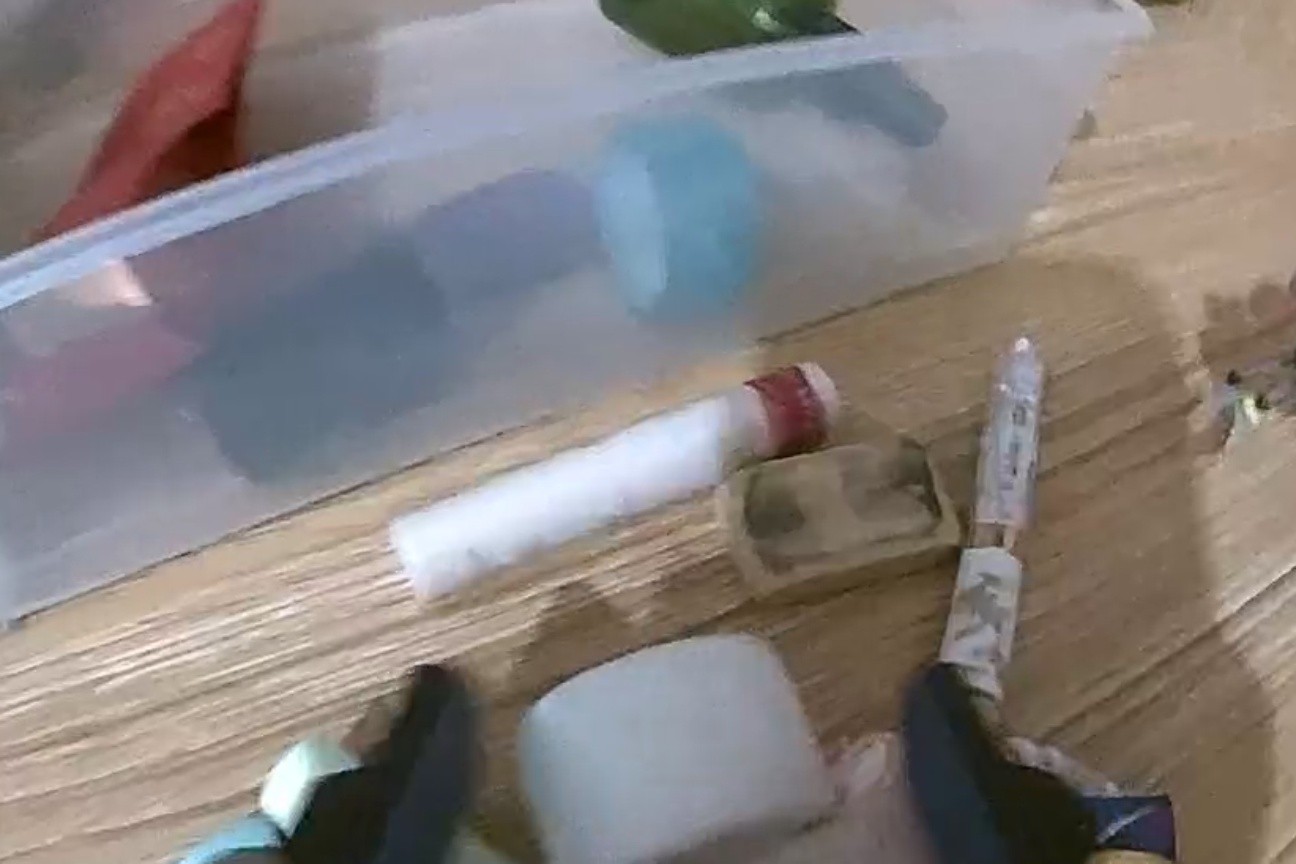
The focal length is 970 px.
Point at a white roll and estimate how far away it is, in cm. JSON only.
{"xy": [678, 781], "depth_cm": 11.2}
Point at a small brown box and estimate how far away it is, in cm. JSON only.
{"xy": [836, 513], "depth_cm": 16.8}
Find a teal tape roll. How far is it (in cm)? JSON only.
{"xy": [686, 221], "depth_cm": 15.6}
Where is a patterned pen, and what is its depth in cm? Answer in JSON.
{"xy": [994, 528], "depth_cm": 16.7}
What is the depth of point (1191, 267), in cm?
24.4
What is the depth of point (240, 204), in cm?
10.4
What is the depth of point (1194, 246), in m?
0.250
